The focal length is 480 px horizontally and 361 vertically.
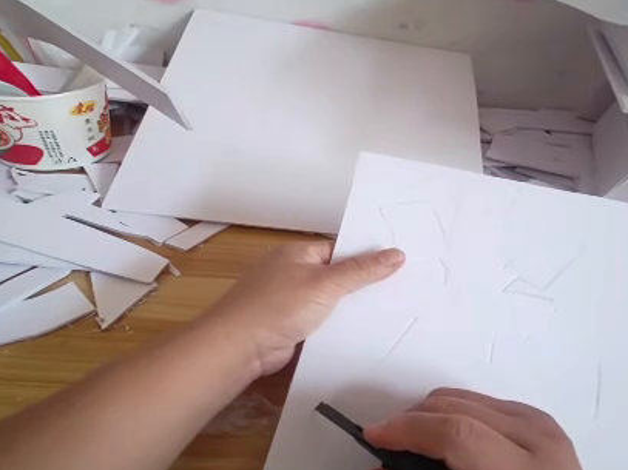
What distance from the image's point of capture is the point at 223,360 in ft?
0.730

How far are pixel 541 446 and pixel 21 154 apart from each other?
0.454 meters

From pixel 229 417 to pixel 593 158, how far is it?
1.644 ft

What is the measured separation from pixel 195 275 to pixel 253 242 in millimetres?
59

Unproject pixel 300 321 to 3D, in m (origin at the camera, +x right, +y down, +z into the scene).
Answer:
(-0.006, 0.057, 0.236)

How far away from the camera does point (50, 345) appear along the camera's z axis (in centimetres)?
29.6

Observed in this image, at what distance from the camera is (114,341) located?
0.302 m

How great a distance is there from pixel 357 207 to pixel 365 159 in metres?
0.044

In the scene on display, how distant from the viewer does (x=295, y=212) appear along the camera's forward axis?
408 mm

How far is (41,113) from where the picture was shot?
0.386 m

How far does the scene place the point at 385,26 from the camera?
1.774 feet

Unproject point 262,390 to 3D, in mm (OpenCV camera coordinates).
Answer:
(-30, 122, 284)

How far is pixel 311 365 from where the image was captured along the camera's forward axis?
24.4cm

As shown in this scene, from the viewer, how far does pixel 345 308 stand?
258mm

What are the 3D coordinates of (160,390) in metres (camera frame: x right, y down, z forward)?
(-0.065, 0.089, 0.211)

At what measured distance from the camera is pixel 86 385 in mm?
213
